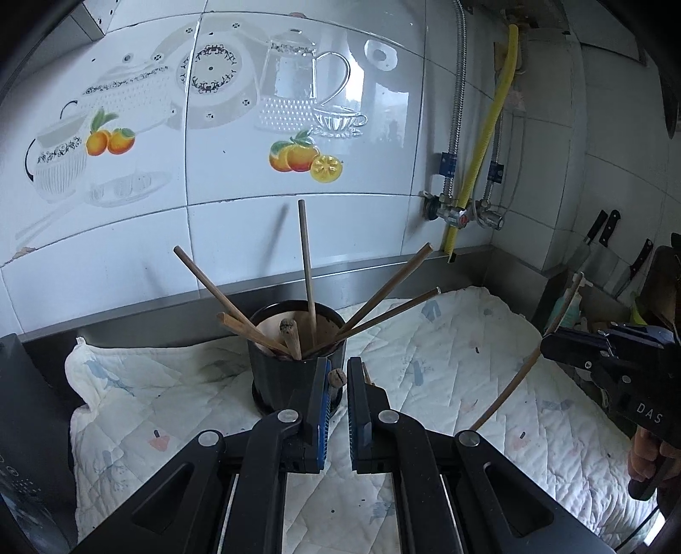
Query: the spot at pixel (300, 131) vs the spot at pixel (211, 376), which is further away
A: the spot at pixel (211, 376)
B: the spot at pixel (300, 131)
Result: A
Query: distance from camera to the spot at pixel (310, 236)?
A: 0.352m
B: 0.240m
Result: A
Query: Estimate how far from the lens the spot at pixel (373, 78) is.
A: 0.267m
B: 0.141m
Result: A
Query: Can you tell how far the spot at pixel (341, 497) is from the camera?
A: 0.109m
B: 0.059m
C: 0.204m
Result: C
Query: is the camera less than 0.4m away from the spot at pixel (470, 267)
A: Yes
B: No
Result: B
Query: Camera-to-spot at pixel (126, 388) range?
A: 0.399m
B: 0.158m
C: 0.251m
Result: C
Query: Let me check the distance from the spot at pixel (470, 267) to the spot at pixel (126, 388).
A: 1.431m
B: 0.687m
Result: B
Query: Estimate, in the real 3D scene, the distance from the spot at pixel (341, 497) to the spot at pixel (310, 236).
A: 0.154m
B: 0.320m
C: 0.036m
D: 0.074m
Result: B
